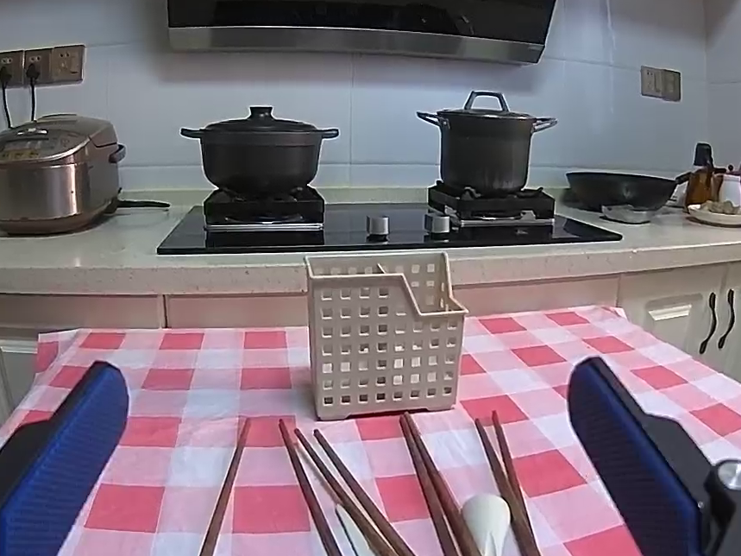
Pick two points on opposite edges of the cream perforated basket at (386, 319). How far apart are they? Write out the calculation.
True size ≈ 14.4 cm
Edge pixels: (310, 338), (462, 331)
Size in the image = √((462 − 310)² + (338 − 331)²) = 152 px
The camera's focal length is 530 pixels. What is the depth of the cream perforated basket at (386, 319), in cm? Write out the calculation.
Depth = focal length × true size / size in the image = 530 × 14.4 / 152 = 50.2 cm
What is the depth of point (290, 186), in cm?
97.0
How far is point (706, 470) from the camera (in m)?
0.069
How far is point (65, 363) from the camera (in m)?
0.586
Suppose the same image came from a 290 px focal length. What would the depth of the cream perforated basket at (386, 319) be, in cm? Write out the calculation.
Depth = focal length × true size / size in the image = 290 × 14.4 / 152 = 27.5 cm
